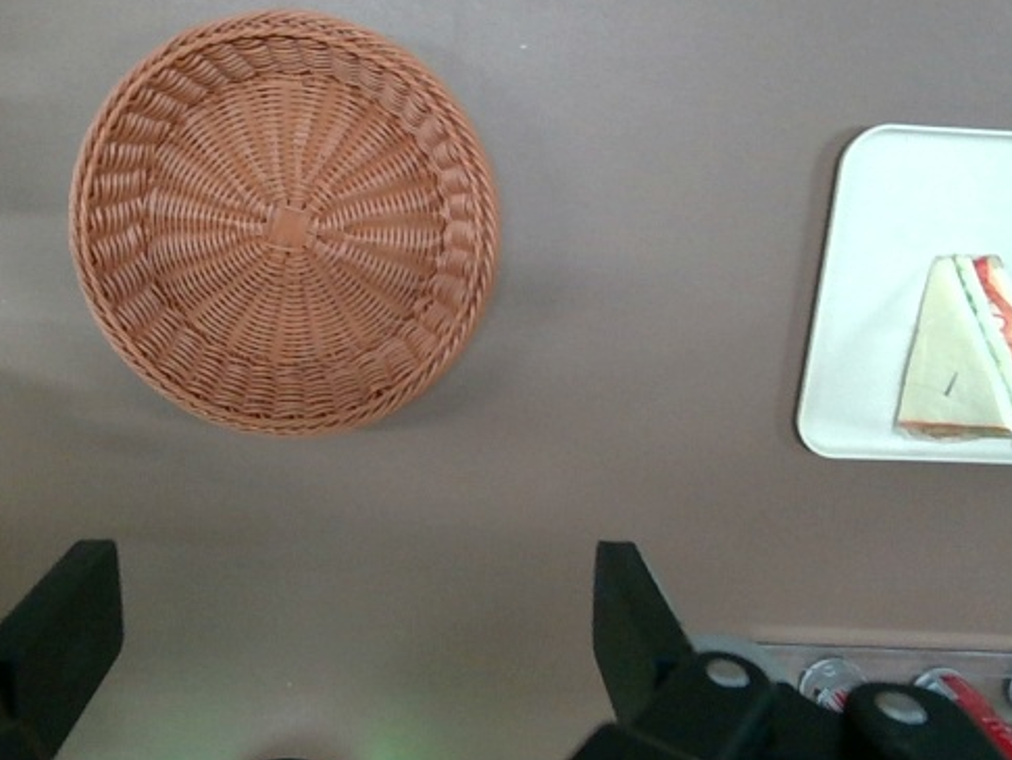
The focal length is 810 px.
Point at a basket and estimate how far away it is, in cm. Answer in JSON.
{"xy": [286, 200], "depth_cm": 58.8}
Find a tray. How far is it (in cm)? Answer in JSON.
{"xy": [925, 192], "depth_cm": 61.1}
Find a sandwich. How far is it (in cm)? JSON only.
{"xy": [975, 380], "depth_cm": 57.7}
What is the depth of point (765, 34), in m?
0.582
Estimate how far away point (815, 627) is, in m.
0.698
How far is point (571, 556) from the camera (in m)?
0.677
